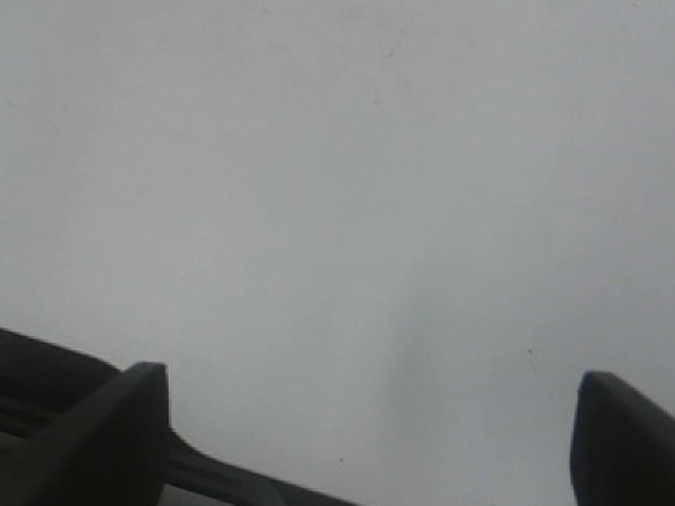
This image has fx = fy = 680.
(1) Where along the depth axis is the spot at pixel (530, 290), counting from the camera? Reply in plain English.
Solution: The scene depth at the spot at pixel (530, 290) is 276 mm.
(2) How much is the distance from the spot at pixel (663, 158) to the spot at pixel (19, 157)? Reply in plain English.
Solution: The spot at pixel (663, 158) and the spot at pixel (19, 157) sit about 273 mm from each other.
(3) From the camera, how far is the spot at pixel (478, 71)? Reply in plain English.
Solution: The depth of the spot at pixel (478, 71) is 286 mm.
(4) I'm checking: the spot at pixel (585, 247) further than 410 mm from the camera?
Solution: nope
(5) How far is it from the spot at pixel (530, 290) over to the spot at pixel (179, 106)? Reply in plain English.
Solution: The segment joining the spot at pixel (530, 290) and the spot at pixel (179, 106) has a length of 169 mm.
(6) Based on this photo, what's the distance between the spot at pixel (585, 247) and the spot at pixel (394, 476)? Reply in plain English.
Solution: Measured point to point, the spot at pixel (585, 247) and the spot at pixel (394, 476) are 121 mm apart.
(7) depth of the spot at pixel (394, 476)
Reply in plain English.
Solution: The camera's distance to the spot at pixel (394, 476) comes out to 277 mm.
